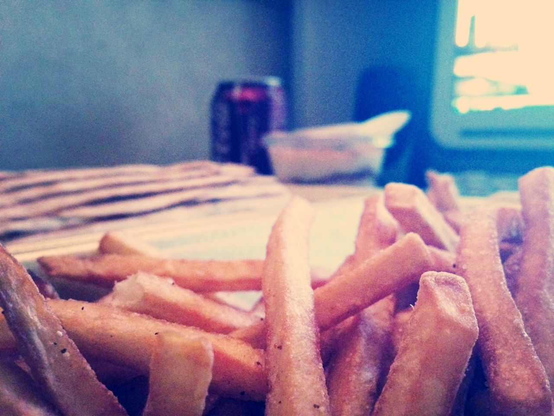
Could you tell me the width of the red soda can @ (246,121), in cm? 6.6 cm
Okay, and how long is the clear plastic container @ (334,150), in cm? 11.2 cm
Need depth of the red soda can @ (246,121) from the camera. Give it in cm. 55.0 cm
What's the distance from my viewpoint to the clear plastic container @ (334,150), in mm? 486 mm
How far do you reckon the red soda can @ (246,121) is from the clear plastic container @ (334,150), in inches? 4.0 in
